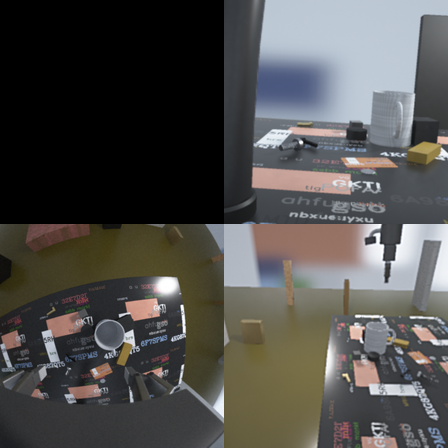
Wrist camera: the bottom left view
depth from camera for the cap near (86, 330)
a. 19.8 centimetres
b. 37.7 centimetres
b. 37.7 centimetres
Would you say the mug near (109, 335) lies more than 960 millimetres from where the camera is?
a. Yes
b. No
b. No
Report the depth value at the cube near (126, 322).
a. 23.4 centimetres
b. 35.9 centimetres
b. 35.9 centimetres
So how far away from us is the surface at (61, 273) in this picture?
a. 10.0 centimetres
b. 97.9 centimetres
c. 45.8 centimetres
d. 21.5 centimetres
b. 97.9 centimetres
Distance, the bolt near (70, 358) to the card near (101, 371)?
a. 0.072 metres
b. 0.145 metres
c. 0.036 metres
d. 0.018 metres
b. 0.145 metres
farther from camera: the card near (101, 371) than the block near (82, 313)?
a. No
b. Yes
b. Yes
